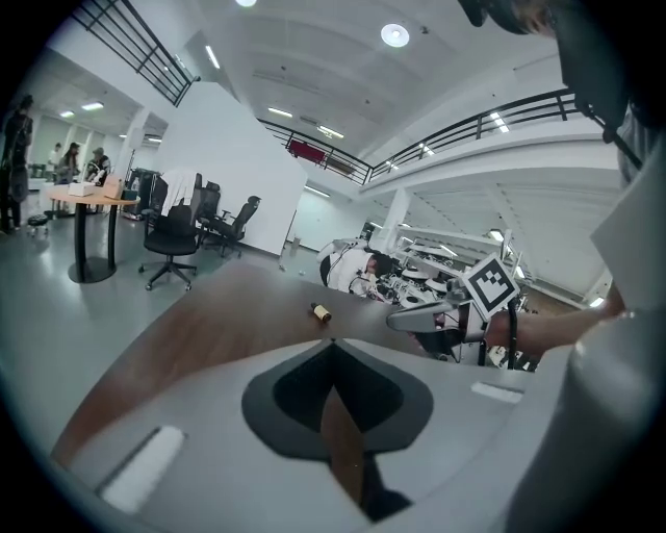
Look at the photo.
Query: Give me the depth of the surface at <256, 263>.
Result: It's roughly 267.0 cm from the lens.
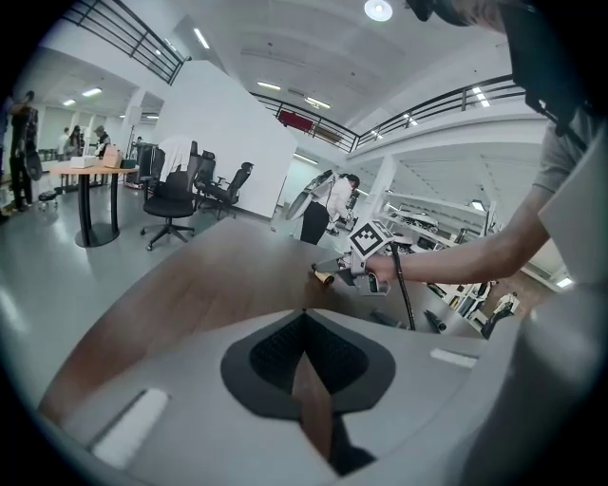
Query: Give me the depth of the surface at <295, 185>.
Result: It's roughly 532.1 cm from the lens.
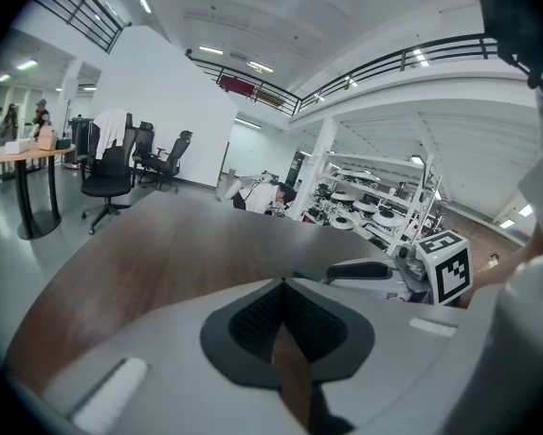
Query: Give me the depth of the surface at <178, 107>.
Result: It's roughly 225.1 cm from the lens.
